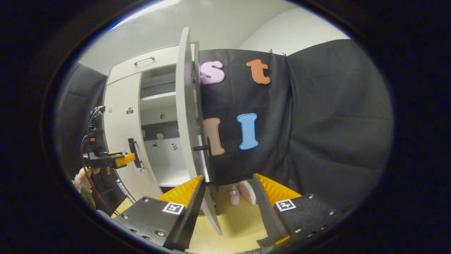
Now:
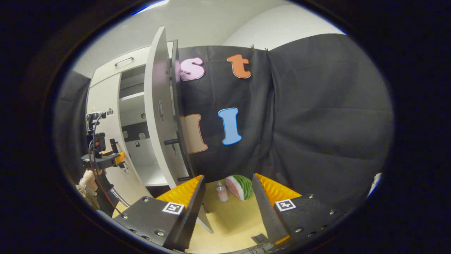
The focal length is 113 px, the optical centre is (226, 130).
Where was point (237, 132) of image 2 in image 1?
[255, 137]
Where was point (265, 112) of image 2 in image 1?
[283, 118]
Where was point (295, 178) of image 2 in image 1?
[306, 185]
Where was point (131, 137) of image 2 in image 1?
[148, 136]
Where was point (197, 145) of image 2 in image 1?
[215, 148]
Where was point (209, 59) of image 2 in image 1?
[229, 63]
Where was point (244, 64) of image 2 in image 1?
[264, 69]
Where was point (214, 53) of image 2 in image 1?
[234, 57]
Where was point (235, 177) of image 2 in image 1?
[249, 182]
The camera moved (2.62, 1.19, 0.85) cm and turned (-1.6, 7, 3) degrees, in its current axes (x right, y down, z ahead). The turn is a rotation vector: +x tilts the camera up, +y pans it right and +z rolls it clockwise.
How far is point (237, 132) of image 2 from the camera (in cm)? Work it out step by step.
Same point in image 1: (255, 137)
Lens distortion: small
Corrected for the turn = (255, 137) rotated by (1.6, -7, -3) degrees = (241, 133)
Parallax in x = 241 - 237 = 4 px, too small to triangulate
Depth by eye: about 67.6 cm
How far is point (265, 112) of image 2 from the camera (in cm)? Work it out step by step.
Same point in image 1: (283, 118)
Lens distortion: too large to triangulate
Depth by eye: about 66.0 cm
